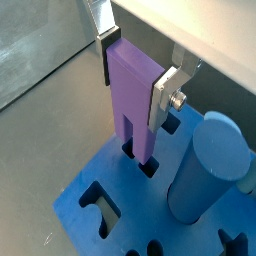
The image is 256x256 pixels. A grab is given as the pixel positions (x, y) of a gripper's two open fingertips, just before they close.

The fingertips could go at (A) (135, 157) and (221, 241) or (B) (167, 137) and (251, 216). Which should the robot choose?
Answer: B

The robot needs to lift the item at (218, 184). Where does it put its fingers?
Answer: [[176, 141], [239, 205]]

